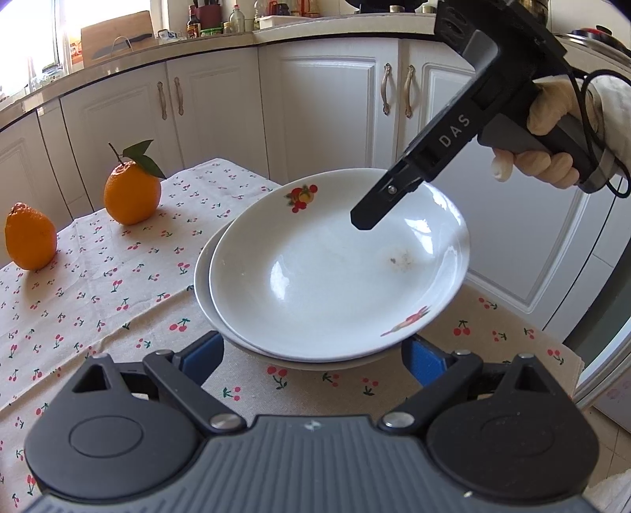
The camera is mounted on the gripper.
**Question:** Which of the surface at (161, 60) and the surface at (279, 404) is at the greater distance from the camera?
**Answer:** The surface at (161, 60), it's more distant.

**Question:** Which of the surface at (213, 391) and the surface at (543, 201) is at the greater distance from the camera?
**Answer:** The surface at (543, 201), it's more distant.

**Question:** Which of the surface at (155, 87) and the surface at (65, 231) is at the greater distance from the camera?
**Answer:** The surface at (155, 87), it's more distant.

